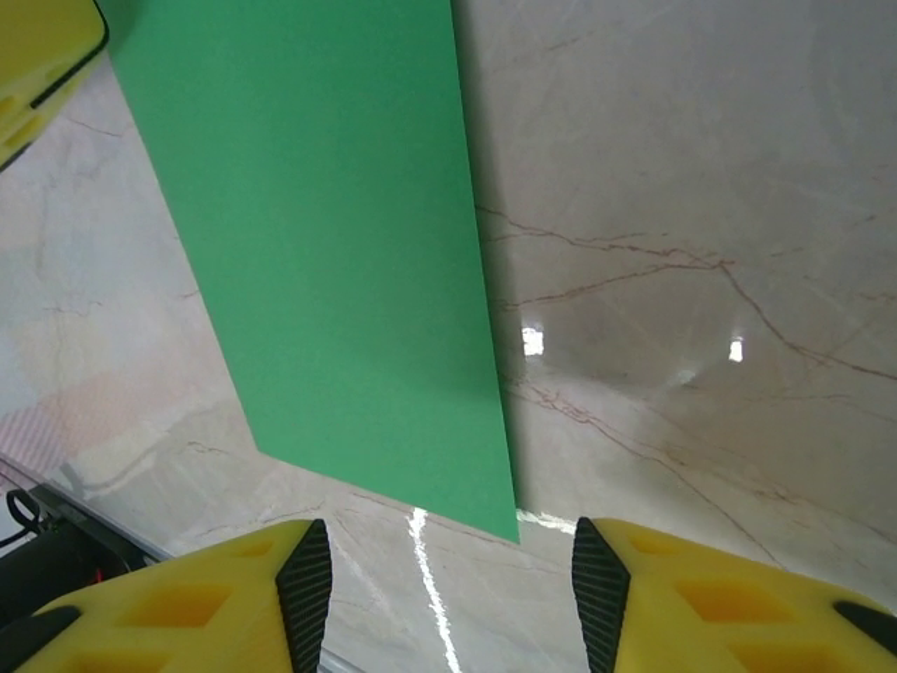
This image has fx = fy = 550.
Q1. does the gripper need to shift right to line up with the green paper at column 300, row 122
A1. no

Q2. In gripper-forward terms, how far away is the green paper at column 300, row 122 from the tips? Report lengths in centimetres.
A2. 5.4 cm

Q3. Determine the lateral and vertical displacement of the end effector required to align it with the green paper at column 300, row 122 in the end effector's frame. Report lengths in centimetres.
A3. left 3.1 cm, up 6.2 cm

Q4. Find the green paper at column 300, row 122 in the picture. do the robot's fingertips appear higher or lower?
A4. lower

